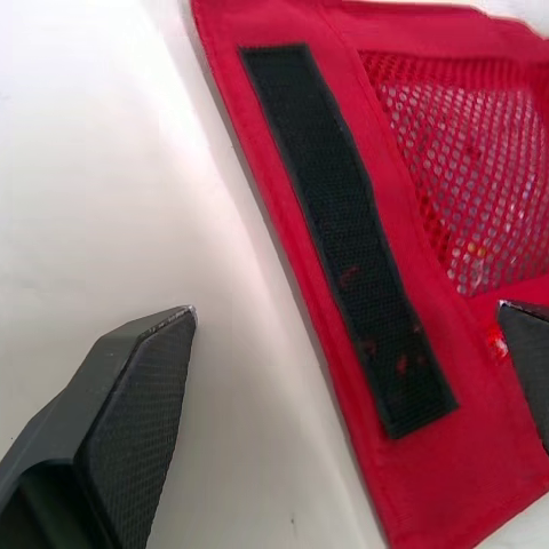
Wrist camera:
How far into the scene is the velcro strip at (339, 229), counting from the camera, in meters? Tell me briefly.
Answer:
The z-distance from the camera to the velcro strip at (339, 229) is 0.115 meters.
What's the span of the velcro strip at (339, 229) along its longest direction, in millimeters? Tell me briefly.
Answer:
Lengthwise, the velcro strip at (339, 229) comes in at around 110 millimeters.
